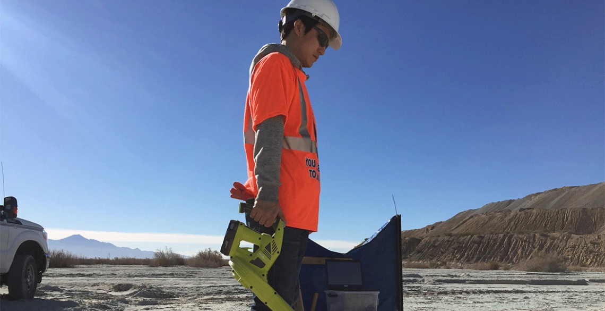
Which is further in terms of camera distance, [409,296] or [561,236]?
[561,236]

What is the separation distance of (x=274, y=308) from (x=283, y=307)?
4cm

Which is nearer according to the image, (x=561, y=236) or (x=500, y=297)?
(x=500, y=297)

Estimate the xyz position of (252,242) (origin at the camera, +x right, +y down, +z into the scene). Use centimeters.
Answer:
(-22, 39, 204)

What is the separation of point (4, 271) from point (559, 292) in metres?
10.3

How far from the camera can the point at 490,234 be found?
5941 cm

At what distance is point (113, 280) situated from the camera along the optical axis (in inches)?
403

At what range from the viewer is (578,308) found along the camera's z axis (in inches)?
273

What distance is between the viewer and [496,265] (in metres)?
33.8

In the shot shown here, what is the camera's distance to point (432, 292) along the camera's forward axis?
9.23 meters

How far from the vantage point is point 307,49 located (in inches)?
91.9

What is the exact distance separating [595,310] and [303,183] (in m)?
6.39

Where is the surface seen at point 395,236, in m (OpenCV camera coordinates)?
(0.83, 0.73, 4.12)

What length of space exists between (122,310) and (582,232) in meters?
63.7

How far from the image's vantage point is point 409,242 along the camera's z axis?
65.9m

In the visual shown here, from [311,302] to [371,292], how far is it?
0.67 meters

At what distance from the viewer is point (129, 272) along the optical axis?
1366 cm

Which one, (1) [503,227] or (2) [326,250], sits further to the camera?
(1) [503,227]

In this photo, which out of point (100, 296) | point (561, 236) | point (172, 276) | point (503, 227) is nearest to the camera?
point (100, 296)

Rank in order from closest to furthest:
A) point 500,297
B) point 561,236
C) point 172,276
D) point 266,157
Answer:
point 266,157 → point 500,297 → point 172,276 → point 561,236

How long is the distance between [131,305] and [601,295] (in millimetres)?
8893

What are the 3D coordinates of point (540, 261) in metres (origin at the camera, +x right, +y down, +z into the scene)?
(12.96, 5.75, 24.95)

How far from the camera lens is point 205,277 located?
12.6 m
